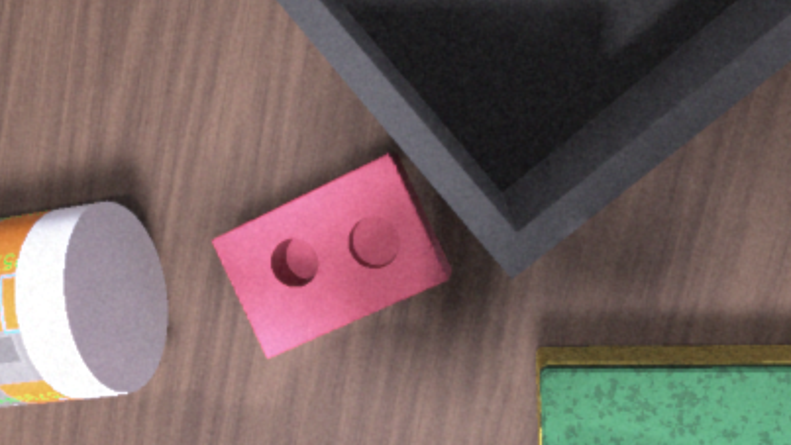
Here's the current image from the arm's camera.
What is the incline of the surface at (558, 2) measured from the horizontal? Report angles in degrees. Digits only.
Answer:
0
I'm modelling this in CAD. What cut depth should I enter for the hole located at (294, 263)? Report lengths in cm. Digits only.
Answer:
1.8
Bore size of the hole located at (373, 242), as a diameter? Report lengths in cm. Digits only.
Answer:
1.6
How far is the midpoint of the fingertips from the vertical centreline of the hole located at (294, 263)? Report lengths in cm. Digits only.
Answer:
5.6
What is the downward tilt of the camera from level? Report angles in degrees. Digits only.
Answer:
81
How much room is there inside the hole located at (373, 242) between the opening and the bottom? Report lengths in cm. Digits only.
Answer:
0.8
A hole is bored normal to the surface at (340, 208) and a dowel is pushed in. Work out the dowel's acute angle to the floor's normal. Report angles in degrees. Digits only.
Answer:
0
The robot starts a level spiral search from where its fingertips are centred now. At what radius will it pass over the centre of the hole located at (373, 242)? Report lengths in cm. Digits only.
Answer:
5.2
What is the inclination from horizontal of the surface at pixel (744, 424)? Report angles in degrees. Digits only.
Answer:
0
